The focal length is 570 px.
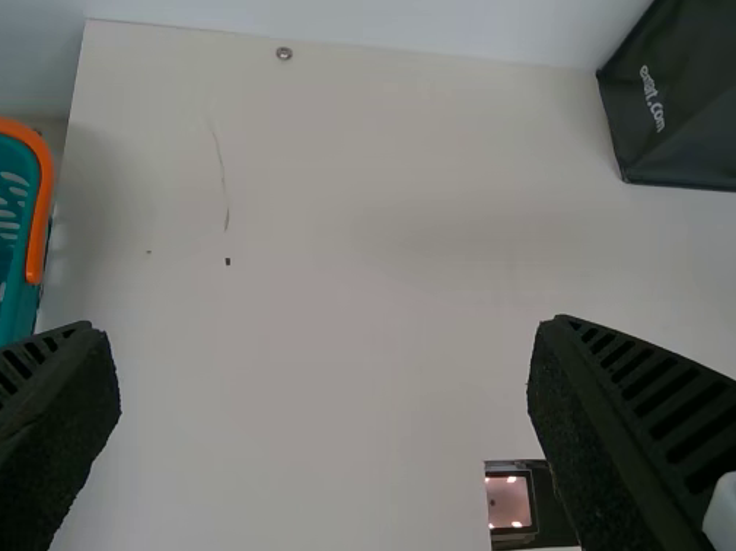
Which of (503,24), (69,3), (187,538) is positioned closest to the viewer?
(187,538)

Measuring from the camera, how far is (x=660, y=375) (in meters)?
0.091

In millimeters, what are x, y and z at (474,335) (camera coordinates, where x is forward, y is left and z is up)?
(448, -84, -48)

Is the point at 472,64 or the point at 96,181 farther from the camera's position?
the point at 472,64

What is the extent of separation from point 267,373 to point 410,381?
0.346 ft

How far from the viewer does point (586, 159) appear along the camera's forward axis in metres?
0.543

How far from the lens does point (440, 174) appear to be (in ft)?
1.646

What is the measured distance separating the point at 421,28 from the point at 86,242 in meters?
0.345

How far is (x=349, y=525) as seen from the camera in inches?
14.87

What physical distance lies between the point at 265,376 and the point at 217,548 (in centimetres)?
11.5

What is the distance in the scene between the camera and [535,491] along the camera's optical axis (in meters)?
0.411

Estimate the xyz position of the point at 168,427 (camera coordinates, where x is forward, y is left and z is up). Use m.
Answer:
(0.379, 0.135, -0.103)

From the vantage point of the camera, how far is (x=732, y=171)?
1.760ft

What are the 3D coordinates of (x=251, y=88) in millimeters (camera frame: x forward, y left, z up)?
(494, 101, 162)

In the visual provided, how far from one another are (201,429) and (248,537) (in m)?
0.077

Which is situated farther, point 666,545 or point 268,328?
point 268,328

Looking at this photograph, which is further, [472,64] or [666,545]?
[472,64]

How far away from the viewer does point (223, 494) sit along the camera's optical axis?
1.213ft

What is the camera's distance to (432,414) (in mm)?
418

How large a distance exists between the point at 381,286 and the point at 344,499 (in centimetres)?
16.0

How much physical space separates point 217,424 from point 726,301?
45.2 centimetres

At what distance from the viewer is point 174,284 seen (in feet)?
1.367

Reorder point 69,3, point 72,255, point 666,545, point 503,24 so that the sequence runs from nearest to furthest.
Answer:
1. point 666,545
2. point 72,255
3. point 69,3
4. point 503,24
